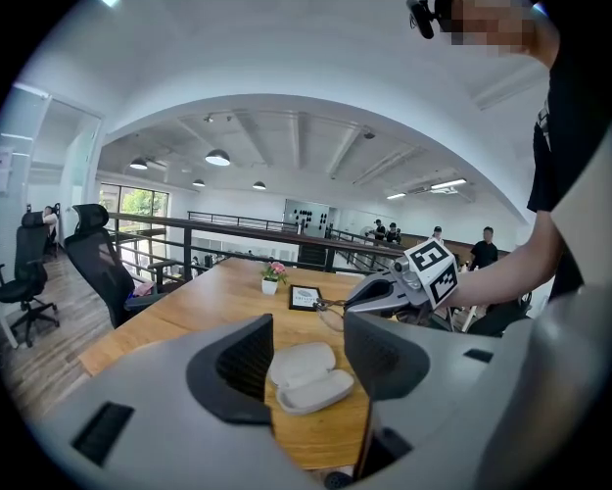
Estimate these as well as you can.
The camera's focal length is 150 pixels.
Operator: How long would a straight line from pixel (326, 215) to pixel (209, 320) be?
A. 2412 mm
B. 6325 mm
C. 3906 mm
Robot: B
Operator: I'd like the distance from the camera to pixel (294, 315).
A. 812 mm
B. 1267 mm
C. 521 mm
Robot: C
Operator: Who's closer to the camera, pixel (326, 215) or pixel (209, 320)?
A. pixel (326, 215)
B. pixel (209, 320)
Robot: B
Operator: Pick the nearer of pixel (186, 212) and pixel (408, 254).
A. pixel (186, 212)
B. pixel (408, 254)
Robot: B
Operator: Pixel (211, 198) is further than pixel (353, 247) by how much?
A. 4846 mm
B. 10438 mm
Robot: A
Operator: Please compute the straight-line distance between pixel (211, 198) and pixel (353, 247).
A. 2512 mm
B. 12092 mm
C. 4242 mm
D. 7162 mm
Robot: D
